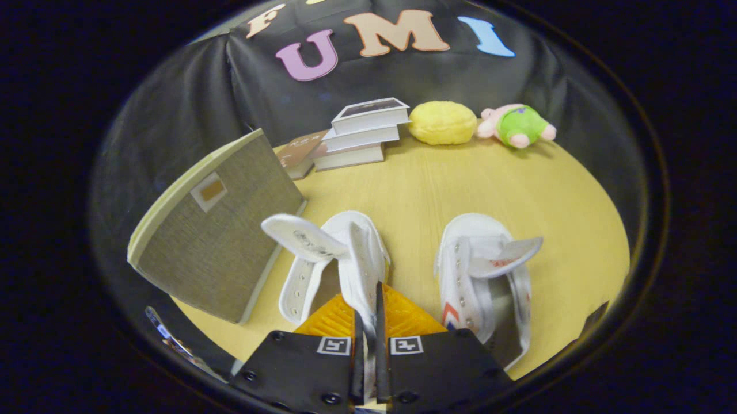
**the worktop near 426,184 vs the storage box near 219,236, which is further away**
the worktop

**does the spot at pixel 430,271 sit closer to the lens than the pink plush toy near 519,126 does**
yep

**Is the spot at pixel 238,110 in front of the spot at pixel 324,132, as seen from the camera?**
nope

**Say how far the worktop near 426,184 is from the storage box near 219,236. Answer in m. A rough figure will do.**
0.32 m

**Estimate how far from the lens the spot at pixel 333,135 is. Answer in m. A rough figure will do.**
0.38 m

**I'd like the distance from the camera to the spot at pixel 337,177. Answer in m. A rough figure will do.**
0.38 m

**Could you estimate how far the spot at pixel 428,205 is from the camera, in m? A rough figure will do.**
0.27 m

